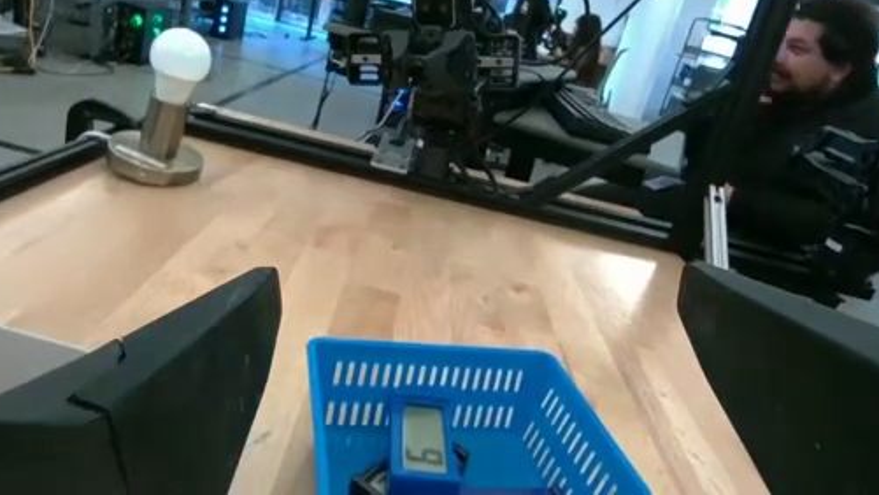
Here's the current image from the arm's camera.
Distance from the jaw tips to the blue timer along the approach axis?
12.4 centimetres
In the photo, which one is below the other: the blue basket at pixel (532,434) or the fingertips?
the blue basket at pixel (532,434)
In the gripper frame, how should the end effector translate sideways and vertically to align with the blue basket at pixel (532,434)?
5.4 centimetres to the right and 20.4 centimetres down
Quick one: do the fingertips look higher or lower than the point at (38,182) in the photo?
lower
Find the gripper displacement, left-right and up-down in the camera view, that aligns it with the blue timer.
1.2 centimetres to the left and 17.0 centimetres down
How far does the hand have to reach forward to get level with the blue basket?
17.5 centimetres
